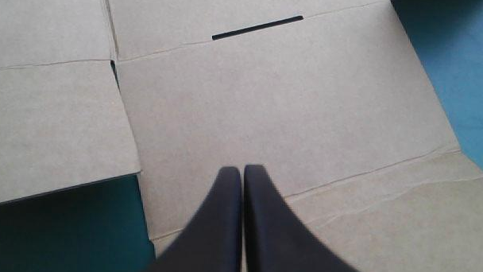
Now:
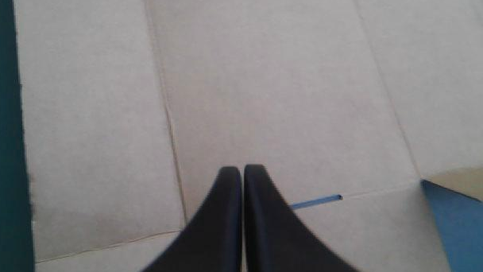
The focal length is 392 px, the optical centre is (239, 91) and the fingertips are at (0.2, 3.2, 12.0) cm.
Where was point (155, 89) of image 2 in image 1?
out of view
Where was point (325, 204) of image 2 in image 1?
[283, 25]
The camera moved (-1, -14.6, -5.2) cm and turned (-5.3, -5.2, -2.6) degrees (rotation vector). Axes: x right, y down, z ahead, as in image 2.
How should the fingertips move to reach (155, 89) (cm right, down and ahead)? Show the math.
Match in image 1: out of view, so can't triangulate
Depth by eye ~ 30.8 cm
Right of the camera = (x - centre x) * depth / focal length = (155 - 239) * 30.8 / 392 = -6.6 cm
Down from the camera = (y - centre y) * depth / focal length = (89 - 91) * 30.8 / 392 = -0.2 cm
From the fingertips = (right, down, depth) - fingertips = (-6.6, -0.2, 30.8) - (0.2, 3.2, 12.0) = (-6.8, -3.4, 18.8) cm
If I closed now, would that point be between the fingertips? no
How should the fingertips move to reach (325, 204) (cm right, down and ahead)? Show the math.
Match in image 1: (283, 25)
Lens distortion: small
Corrected for the turn = (283, 25) rotated by (5.3, 5.2, 2.6) degrees = (325, -11)
Shift in y = -11 - 204 = -215 px
Pixels from centre = -11 - 91 = -102 px
Depth = (focal length * move down - pixels from centre * move ahead) / shift = (392 * (-14.6) - (-102) * (-5.2)) / (-215) = (-5723.2 - 530.4) / (-215) = -6253.6 / (-215) = 29.1 cm
Right of the camera = (x - centre x) * depth / focal length = (325 - 239) * 29.1 / 392 = 6.4 cm
Down from the camera = (y - centre y) * depth / focal length = (204 - 91) * 29.1 / 392 = 8.4 cm
From the fingertips = (right, down, depth) - fingertips = (6.4, 8.4, 29.1) - (0.2, 3.2, 12.0) = (6.2, 5.2, 17.1) cm
If I closed now, would that point be between the fingertips? no
